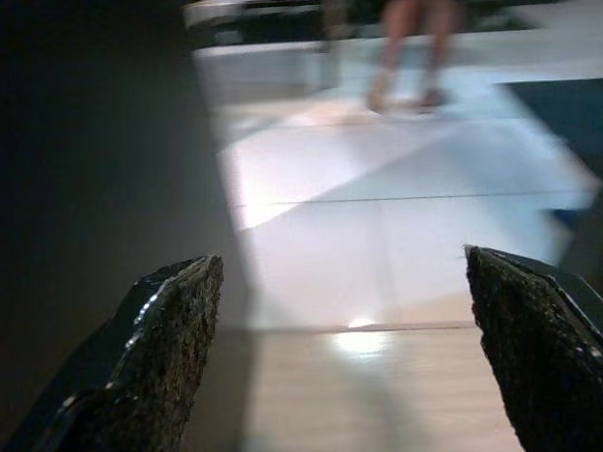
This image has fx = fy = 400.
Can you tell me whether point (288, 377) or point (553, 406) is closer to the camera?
point (553, 406)
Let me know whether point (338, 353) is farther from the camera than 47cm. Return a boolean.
True
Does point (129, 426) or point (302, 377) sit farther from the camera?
point (302, 377)
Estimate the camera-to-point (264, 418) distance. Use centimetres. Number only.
80.5
